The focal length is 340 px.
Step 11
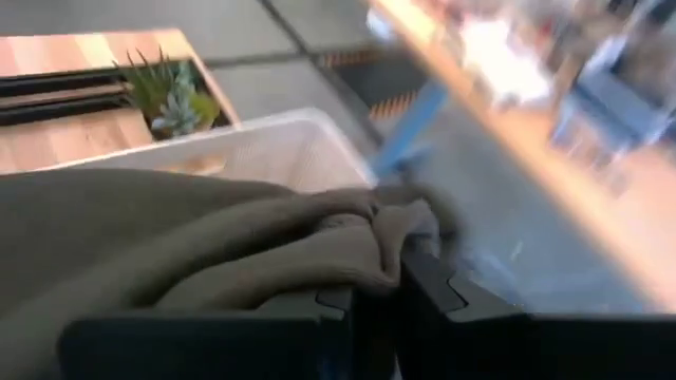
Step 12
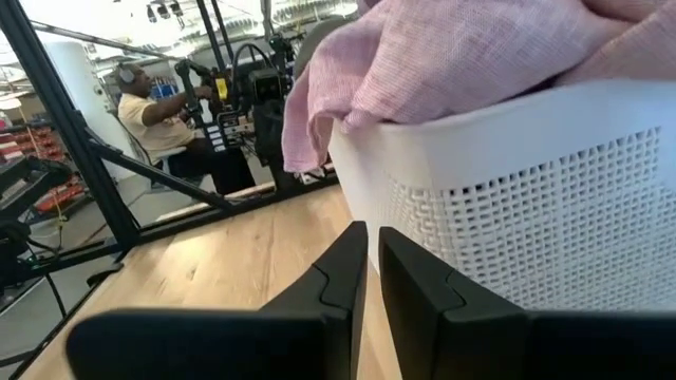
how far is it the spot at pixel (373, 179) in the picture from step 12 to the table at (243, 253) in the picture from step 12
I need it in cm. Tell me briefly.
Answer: My estimate is 45.4 cm.
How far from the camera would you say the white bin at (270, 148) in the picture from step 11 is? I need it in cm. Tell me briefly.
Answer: About 37.7 cm.
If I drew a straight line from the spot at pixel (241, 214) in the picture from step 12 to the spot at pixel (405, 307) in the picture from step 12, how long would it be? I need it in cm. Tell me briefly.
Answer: Just about 71.0 cm.
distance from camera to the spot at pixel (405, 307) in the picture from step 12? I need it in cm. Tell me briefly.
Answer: Its depth is about 8.1 cm.
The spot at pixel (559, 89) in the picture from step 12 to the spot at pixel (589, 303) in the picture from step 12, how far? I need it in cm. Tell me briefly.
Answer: Roughly 10.4 cm in a straight line.
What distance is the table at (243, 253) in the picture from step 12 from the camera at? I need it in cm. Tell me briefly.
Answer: About 57.3 cm from the camera.
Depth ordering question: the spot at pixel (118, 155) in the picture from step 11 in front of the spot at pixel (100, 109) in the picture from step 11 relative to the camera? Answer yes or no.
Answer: Yes
